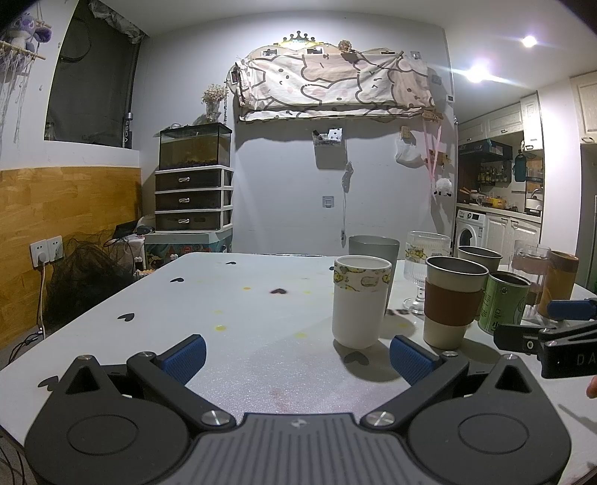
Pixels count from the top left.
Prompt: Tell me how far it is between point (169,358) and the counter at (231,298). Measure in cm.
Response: 37.1 cm

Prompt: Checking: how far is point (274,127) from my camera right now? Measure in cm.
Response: 121.9 cm

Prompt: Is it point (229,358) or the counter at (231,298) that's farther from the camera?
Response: the counter at (231,298)

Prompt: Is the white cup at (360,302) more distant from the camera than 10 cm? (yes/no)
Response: yes

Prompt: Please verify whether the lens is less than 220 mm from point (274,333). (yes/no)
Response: no

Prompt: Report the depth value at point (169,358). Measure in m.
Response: 0.103 m

